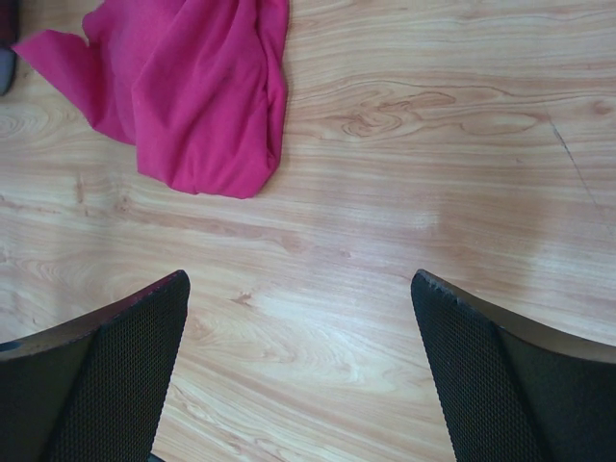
fingertip distance (the cloth at 178,79) (centimeters) = 22.5
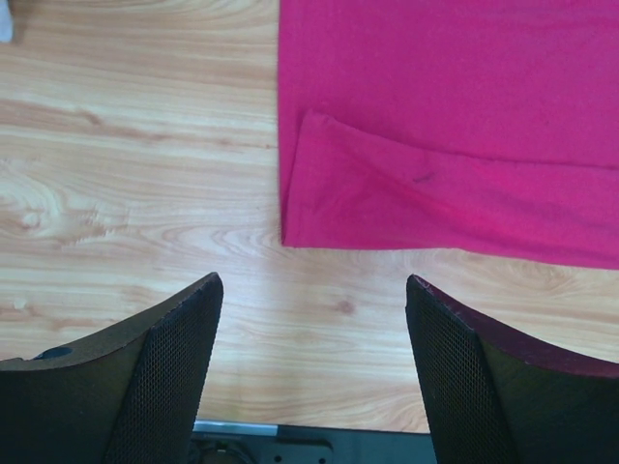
fingertip distance (the cloth at 446,123) (centimeters) = 24.8
